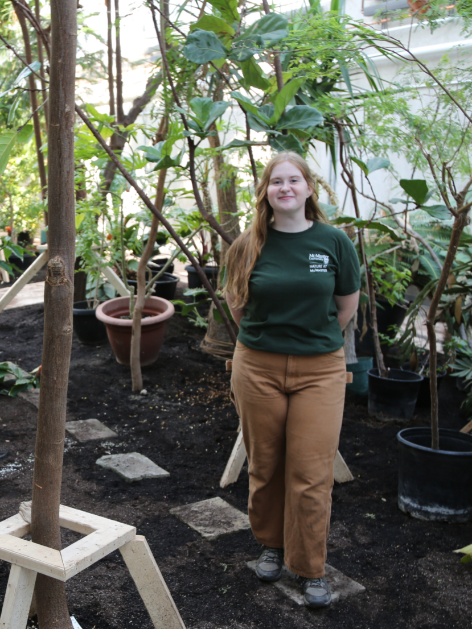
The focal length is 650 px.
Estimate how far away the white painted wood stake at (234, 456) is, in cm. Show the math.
Edges: (241, 425), (220, 486)
Real size ≈ 34.6 cm
Apparent size = √((241 - 220)² + (486 - 425)²) = 65 px
Depth = focal length × real size / apparent size = 650 × 34.6 / 65 = 346.0 cm
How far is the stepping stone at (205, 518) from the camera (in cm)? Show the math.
Edges: (170, 509), (250, 526)
Real size ≈ 40.1 cm
Apparent size = √((250 - 170)² + (526 - 509)²) = 82 px
Depth = focal length × real size / apparent size = 650 × 40.1 / 82 = 317.9 cm
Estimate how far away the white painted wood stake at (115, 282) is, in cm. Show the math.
Edges: (103, 266), (127, 295)
Real size ≈ 35.6 cm
Apparent size = √((127 - 103)² + (295 - 266)²) = 38 px
Depth = focal length × real size / apparent size = 650 × 35.6 / 38 = 608.9 cm
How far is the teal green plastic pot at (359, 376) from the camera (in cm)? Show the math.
Edges: (360, 356), (360, 395)
Real size ≈ 28.0 cm
Apparent size = 395 - 356 = 39 px
Depth = focal length × real size / apparent size = 650 × 28.0 / 39 = 466.7 cm
